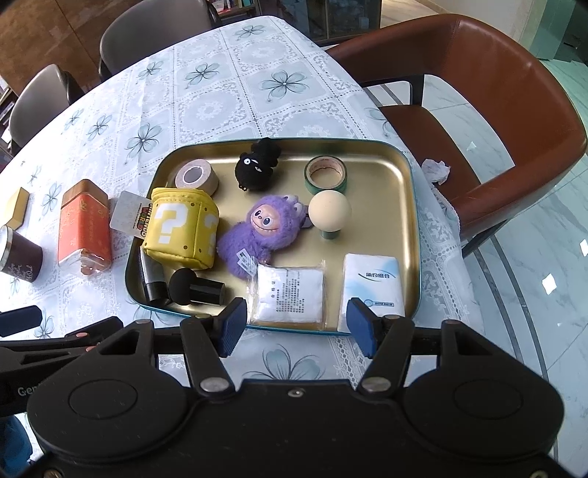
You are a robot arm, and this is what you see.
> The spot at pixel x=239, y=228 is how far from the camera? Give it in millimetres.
~272 mm
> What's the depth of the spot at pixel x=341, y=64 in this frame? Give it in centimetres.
~58.1 cm
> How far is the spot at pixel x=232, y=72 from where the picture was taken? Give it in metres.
~0.426 m
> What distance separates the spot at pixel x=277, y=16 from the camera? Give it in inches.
~54.4 in
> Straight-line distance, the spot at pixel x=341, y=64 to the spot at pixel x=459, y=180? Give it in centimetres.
~43.2 cm
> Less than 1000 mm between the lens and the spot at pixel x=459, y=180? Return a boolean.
True
